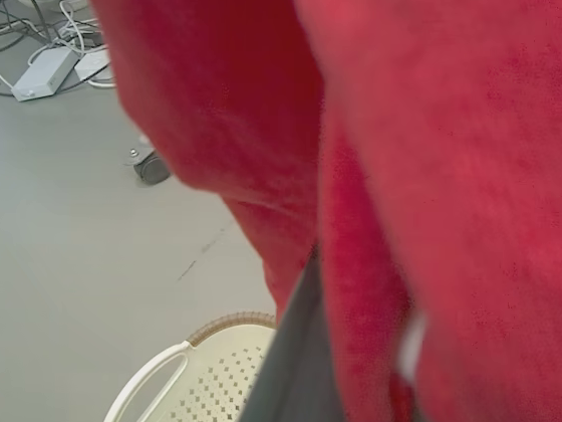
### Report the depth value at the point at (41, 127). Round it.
115 cm

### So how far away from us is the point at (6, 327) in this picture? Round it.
80 cm

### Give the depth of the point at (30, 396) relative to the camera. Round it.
71 cm

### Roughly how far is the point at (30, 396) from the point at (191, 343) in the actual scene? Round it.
32 cm

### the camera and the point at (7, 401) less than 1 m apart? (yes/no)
Yes

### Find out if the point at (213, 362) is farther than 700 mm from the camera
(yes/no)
No

